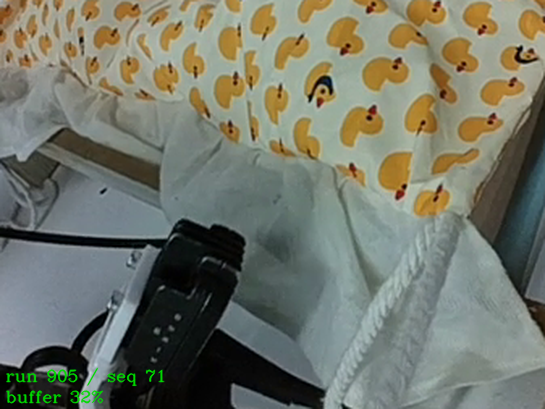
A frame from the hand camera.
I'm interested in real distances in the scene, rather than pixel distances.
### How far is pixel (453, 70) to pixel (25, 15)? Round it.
32 cm

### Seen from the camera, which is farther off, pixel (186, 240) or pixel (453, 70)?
Pixel (453, 70)

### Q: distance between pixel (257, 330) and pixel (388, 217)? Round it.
18 cm

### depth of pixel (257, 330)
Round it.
35 cm

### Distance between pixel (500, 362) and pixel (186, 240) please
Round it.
12 cm

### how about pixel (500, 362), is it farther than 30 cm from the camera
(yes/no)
No

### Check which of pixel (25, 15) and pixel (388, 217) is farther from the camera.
Pixel (25, 15)

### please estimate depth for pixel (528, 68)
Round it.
21 cm

